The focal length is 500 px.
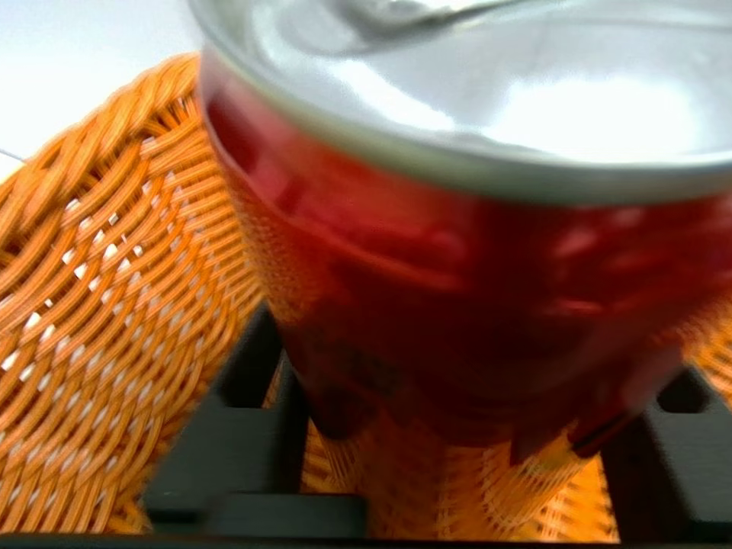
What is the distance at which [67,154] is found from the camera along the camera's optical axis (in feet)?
0.419

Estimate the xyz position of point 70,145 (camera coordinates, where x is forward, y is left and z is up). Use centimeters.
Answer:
(12.9, 7.4, 3.3)

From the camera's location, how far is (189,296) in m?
0.167

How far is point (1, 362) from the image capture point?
0.116 m

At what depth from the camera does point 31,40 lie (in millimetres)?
207

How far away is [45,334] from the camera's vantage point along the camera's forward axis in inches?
4.91

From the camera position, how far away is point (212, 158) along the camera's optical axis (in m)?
0.160

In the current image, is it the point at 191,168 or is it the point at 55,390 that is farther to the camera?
the point at 191,168

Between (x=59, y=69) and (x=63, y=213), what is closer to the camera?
(x=63, y=213)

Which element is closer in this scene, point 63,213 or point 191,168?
point 63,213

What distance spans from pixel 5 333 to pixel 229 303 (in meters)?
0.075

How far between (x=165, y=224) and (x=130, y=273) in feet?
0.059

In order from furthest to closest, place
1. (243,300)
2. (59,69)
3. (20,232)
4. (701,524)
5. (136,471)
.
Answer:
(59,69)
(243,300)
(136,471)
(20,232)
(701,524)

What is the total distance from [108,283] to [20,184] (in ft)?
0.104

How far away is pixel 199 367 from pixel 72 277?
60 mm

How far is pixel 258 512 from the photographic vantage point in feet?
0.192

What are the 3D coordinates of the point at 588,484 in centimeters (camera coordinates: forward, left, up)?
(17.1, -8.0, -7.5)

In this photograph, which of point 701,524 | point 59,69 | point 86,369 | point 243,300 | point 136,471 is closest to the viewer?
point 701,524

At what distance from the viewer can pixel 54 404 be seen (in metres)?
0.131

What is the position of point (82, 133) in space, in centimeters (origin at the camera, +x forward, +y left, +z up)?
(13.3, 7.3, 3.6)

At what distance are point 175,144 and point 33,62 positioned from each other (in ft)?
0.372

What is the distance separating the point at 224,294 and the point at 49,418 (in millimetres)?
66

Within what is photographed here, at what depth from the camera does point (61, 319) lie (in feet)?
0.421
